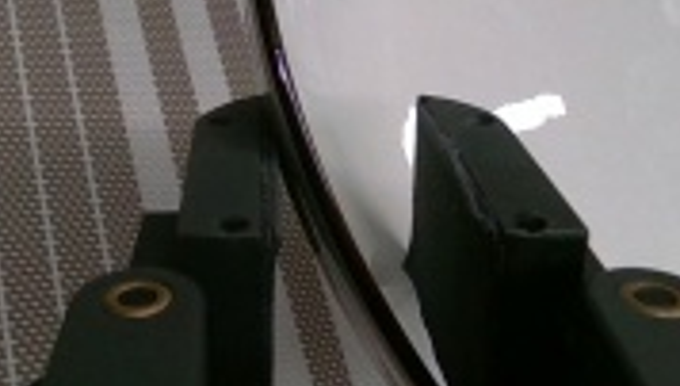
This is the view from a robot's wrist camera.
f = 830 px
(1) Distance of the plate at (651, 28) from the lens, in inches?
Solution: Approx. 7.4 inches
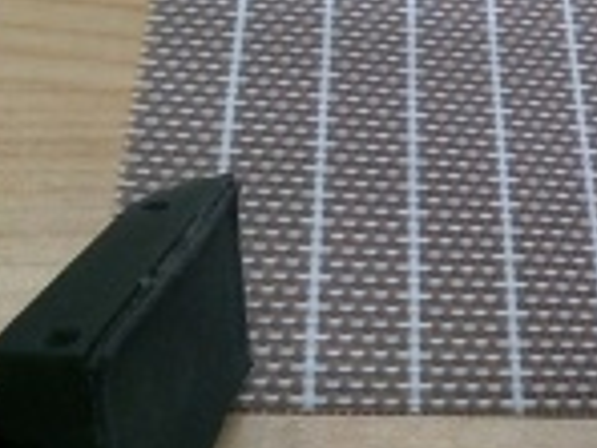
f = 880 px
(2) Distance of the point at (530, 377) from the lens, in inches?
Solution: Approx. 4.2 inches
